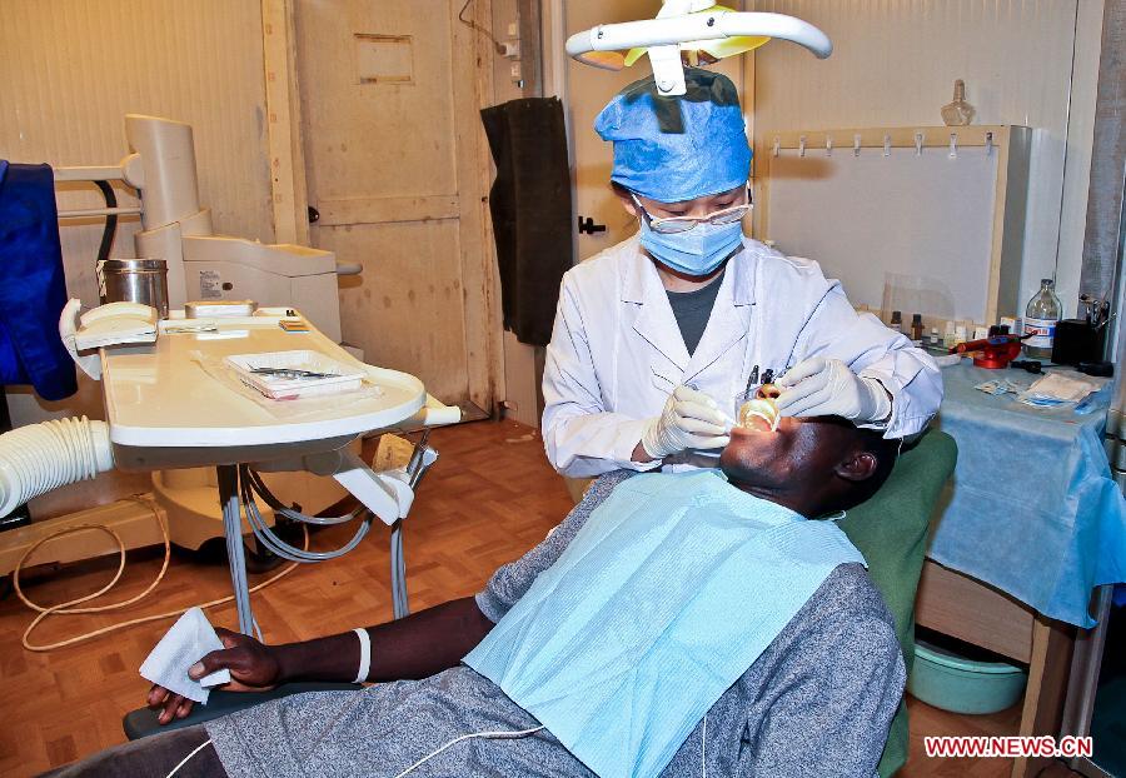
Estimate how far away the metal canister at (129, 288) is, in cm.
228.7
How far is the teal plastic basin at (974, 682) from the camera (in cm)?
213.3
